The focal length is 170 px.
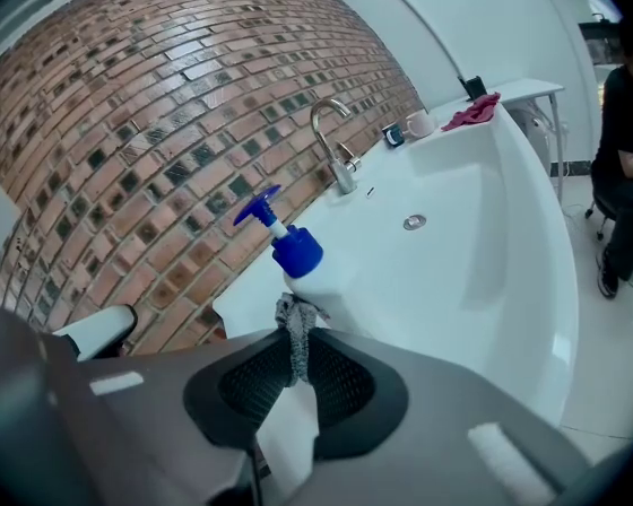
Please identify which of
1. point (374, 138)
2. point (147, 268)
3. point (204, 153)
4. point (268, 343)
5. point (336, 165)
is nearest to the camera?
point (268, 343)

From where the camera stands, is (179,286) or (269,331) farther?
(179,286)

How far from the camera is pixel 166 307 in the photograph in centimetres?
31.2

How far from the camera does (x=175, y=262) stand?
0.320 meters

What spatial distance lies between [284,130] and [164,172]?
348 mm

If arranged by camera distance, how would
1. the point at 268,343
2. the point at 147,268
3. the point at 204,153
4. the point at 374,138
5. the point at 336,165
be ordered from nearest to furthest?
the point at 268,343 → the point at 147,268 → the point at 204,153 → the point at 336,165 → the point at 374,138

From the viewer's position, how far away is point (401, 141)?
60.6 centimetres

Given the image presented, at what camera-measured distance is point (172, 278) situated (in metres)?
0.318

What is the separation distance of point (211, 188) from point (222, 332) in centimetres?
37.4

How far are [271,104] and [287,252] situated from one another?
548 mm

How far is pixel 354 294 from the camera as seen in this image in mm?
95

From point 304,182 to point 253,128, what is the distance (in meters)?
0.214

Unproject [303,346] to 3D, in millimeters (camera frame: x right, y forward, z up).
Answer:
(-8, 102, -60)

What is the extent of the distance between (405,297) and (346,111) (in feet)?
1.346

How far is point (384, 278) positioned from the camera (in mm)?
375

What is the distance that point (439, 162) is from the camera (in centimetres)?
48.4

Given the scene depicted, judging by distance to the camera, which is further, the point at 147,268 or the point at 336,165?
the point at 336,165

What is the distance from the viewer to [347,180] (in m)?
0.482

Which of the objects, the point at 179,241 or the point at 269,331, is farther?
the point at 179,241

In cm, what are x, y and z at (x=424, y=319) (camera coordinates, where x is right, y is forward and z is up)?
(19.6, 27.6, -12.0)

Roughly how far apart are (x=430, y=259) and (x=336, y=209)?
0.269m

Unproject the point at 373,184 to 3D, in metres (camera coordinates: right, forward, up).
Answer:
(0.174, 0.483, 0.204)

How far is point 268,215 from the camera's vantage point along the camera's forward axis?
0.316ft
